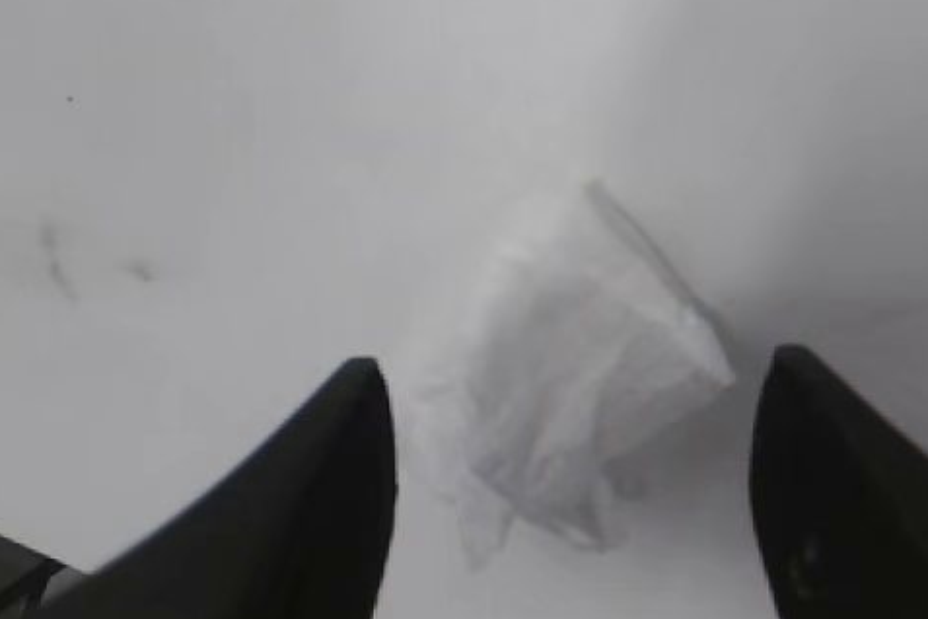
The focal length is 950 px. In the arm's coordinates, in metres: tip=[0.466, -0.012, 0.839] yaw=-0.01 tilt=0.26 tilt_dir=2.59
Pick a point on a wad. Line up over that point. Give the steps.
Wad: at (571, 372)
Where the gripper would land: (638, 278)
Gap right in the image ≈ -0.013 m
Gap up in the image ≈ -0.019 m
Image right, in the arm's axes = (cos(yaw), sin(yaw)) = (cos(-0.01), sin(-0.01)) = (1.000, -0.010)
Image up, in the arm's axes = (-sin(yaw), cos(yaw)) = (0.010, 1.000)
Move = gap right × image right + gap up × image up = -0.013 × (1.000, -0.010) + (-0.019) × (0.010, 1.000) = (-0.013, -0.019) m
Target = tip + move = (0.466, -0.012) + (-0.013, -0.019) = (0.453, -0.031) m
Distance to move = √((-0.013)² + (-0.019)²) = 0.023 m
Lined up already (within 0.02 m)? 0.023 ≥ 0.02, so no
